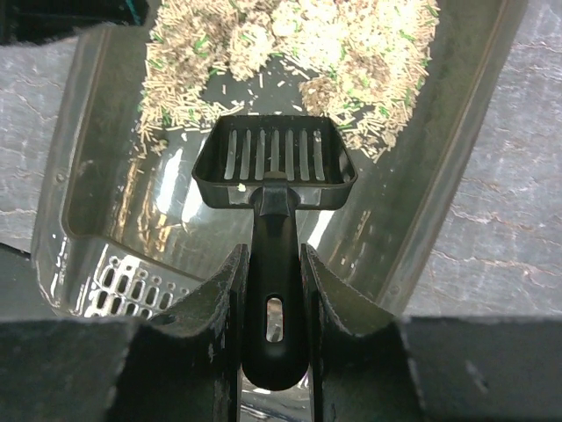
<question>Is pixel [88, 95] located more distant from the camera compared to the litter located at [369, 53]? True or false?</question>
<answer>false</answer>
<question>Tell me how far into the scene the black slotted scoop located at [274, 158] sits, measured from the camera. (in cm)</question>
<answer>27.0</answer>
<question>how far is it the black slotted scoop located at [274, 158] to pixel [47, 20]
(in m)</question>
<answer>0.164</answer>
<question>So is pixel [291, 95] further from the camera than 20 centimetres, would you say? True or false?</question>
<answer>true</answer>
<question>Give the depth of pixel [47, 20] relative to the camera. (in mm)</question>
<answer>139</answer>
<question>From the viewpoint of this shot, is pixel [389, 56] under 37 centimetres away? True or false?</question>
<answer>true</answer>
